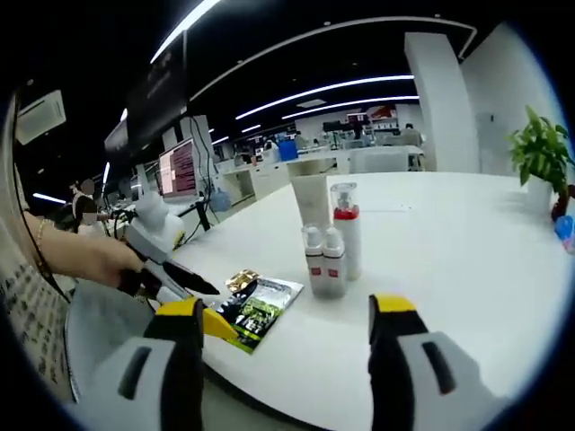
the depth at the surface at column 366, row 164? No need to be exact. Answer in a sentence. The depth is 46 in.
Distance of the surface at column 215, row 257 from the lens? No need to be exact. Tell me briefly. Estimated at 19 in.
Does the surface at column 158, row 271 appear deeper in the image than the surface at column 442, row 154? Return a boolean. False
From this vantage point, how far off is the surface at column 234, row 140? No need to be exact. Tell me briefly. 199 in, roughly.
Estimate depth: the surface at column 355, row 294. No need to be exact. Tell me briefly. Maybe 11 in.
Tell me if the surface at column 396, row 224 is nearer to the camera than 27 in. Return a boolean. True
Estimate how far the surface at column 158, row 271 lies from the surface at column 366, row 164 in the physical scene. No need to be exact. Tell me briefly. Looks like 50 in.
